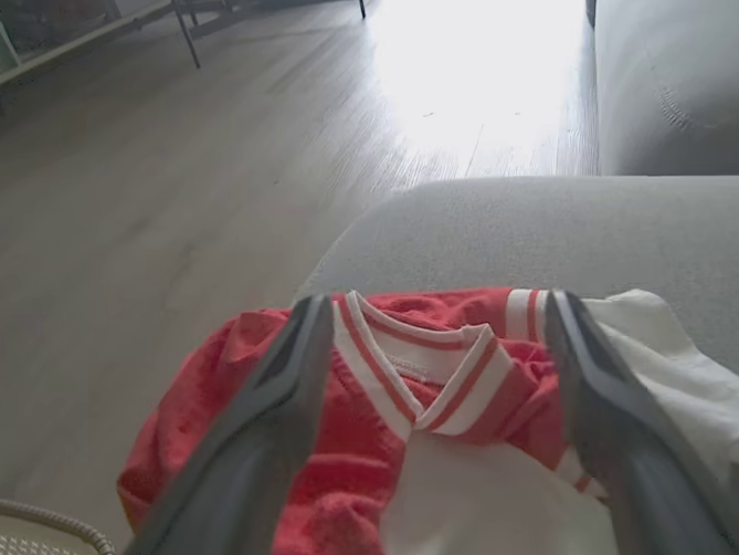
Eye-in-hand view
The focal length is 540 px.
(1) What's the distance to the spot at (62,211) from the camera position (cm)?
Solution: The spot at (62,211) sits about 124.6 centimeters away.
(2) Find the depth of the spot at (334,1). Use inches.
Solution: I'd say 90.5 inches.
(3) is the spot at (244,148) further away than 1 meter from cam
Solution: yes
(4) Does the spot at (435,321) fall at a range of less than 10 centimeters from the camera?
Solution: no
